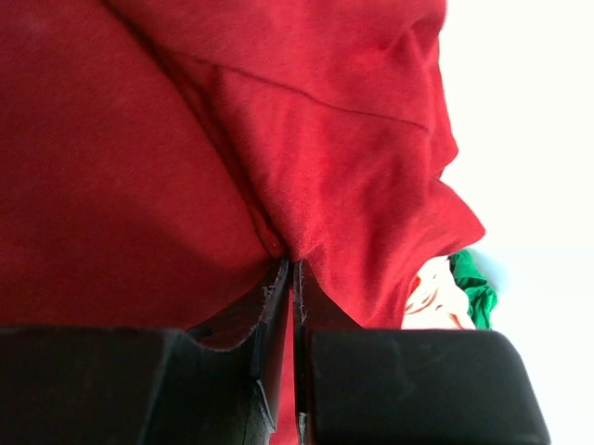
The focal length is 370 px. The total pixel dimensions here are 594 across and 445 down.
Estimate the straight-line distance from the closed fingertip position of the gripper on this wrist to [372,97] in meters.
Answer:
0.078

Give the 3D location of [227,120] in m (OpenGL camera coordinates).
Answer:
(-0.024, 0.031, -0.112)

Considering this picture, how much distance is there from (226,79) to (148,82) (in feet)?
0.072

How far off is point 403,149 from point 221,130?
0.276ft

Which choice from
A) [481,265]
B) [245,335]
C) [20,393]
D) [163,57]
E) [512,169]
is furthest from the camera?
[481,265]

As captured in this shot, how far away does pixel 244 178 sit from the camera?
129 millimetres

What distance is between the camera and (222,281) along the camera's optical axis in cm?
13.3

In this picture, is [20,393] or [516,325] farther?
[516,325]

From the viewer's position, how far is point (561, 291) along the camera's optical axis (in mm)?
479

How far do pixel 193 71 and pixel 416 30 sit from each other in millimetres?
115

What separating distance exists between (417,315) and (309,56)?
11.00 inches

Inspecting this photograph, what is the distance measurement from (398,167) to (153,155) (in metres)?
0.105

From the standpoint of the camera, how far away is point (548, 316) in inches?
22.62

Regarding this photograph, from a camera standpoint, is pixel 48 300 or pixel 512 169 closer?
pixel 48 300

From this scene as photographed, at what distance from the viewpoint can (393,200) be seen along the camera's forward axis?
0.168 m

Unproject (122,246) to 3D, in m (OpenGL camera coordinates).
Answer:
(-0.051, -0.007, -0.101)

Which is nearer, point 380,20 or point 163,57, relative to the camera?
point 163,57

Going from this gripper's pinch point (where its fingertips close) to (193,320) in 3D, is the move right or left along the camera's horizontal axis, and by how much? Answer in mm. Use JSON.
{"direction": "left", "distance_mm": 33}

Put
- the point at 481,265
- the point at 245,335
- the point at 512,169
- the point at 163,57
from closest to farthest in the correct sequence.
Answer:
the point at 245,335
the point at 163,57
the point at 512,169
the point at 481,265

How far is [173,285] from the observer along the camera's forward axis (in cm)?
11.7

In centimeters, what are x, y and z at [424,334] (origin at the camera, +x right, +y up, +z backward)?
(1.1, -1.1, -3.4)

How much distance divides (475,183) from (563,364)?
1.205 feet

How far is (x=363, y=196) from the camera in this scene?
168 millimetres

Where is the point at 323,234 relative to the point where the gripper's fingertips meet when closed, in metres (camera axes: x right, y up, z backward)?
(0.014, 0.012, -0.014)

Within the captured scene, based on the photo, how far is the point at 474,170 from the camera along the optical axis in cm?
36.2

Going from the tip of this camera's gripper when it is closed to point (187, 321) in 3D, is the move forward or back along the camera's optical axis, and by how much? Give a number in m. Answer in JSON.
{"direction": "back", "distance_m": 0.027}

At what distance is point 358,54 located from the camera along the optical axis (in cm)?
14.8
